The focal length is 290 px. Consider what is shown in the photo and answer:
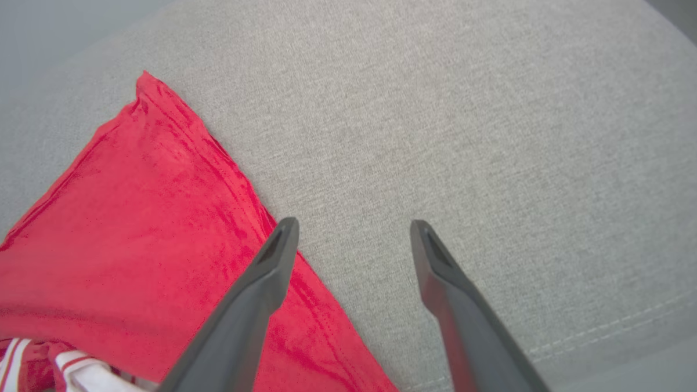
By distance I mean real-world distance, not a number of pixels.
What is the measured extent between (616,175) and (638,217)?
2.5cm

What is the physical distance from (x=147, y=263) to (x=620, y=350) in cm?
27.9

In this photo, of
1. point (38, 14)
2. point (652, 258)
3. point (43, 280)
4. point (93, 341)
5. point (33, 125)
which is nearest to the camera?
point (652, 258)

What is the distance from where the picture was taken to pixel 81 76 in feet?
0.997

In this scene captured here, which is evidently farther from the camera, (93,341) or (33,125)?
(33,125)

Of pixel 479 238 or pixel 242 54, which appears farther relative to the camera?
pixel 242 54

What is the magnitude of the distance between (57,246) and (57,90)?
0.693 ft

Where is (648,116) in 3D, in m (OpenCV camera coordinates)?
(0.181, -0.048, 0.167)

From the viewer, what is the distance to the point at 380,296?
164 mm

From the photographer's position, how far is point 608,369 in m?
0.133

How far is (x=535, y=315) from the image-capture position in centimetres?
14.6

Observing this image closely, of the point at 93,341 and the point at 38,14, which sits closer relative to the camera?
the point at 93,341

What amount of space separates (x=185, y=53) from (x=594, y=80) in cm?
33.8

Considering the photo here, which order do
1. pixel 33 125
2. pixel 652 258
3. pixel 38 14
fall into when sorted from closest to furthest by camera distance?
pixel 652 258 → pixel 33 125 → pixel 38 14

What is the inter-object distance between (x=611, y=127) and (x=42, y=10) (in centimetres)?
85.1

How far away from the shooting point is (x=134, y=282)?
0.611 ft

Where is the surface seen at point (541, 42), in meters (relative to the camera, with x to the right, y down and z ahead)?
(0.136, -0.108, 0.200)

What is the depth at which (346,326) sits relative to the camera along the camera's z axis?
0.159 meters

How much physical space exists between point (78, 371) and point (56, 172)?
0.603 ft

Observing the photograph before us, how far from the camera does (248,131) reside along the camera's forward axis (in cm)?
21.7

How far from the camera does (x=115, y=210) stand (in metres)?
0.212

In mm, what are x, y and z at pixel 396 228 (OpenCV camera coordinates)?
(29, 20, 174)

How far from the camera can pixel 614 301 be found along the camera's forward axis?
0.462 ft
